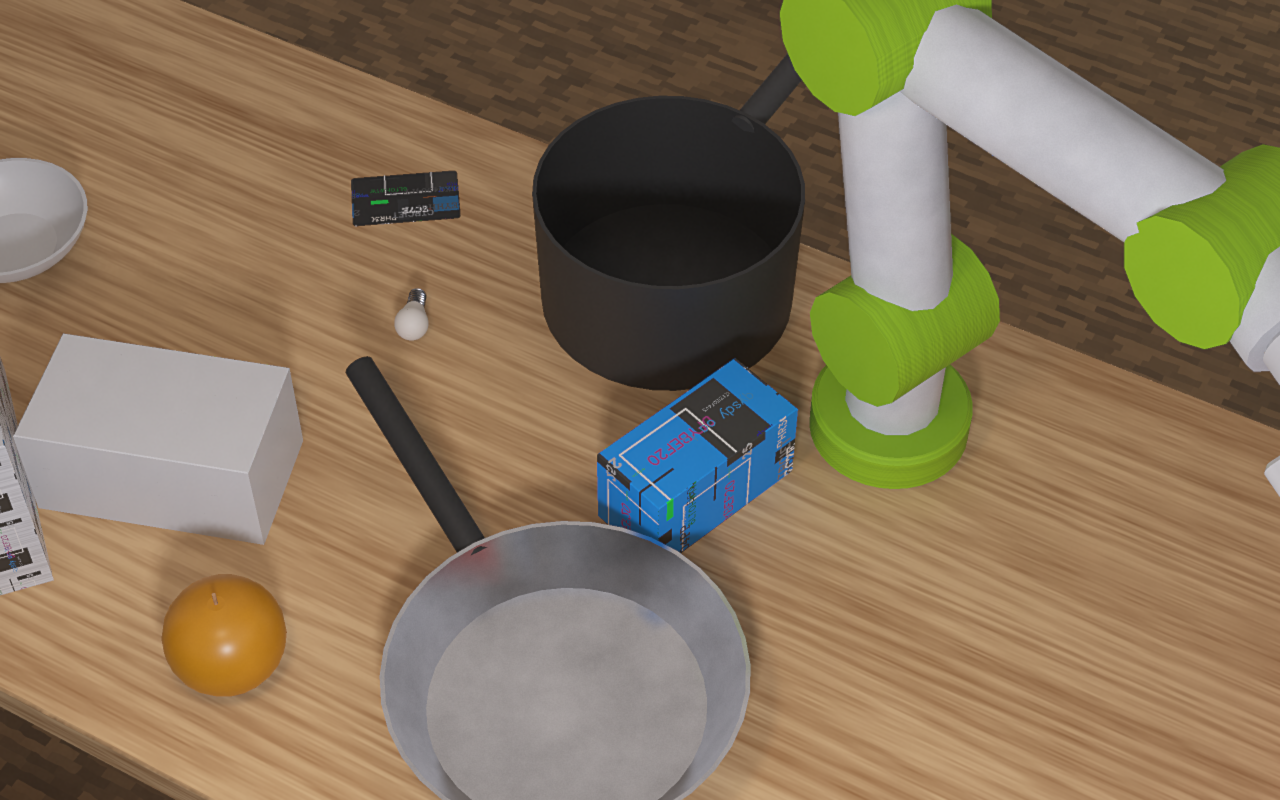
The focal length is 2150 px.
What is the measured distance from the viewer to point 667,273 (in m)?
1.671

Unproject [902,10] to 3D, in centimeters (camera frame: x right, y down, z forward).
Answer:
(15.6, -23.2, 128.0)

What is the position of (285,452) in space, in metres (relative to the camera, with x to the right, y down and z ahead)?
(-0.252, 0.037, 1.528)

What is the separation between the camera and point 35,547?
145.7 cm

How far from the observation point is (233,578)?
141.0cm

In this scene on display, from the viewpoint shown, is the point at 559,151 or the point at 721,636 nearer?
the point at 721,636

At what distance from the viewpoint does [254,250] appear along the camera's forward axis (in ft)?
5.549

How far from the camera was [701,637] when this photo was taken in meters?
1.443

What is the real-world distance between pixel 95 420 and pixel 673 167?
494 mm

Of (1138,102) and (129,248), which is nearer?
(129,248)

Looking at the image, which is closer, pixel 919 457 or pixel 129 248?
pixel 919 457

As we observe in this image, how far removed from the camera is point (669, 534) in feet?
4.841

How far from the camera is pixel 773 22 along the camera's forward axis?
3.089 metres

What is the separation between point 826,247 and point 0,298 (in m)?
1.369

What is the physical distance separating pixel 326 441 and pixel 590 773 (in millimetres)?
339

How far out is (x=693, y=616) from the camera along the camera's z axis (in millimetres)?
1448

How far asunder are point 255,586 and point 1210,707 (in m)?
0.637

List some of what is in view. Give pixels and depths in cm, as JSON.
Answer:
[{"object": "card", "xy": [405, 198], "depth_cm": 172.7}, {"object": "box", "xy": [698, 458], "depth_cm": 146.9}]
